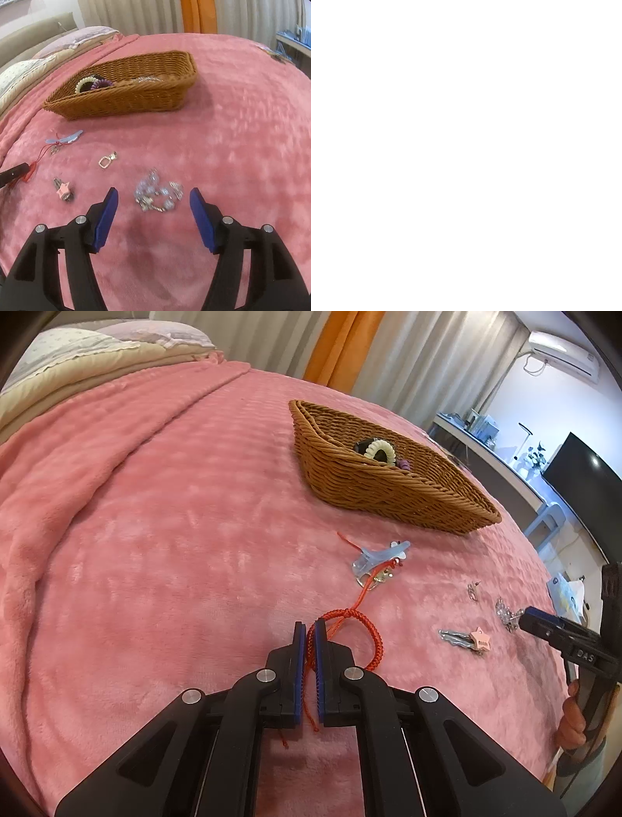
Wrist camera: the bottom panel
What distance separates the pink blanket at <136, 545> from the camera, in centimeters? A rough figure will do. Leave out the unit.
12
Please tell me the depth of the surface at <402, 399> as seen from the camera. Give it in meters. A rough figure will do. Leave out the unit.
1.62
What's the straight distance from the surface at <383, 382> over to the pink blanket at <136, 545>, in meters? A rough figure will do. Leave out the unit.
2.21
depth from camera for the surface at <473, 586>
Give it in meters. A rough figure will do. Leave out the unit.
0.22
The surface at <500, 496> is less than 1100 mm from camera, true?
no
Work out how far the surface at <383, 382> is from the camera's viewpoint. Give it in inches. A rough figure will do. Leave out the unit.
59
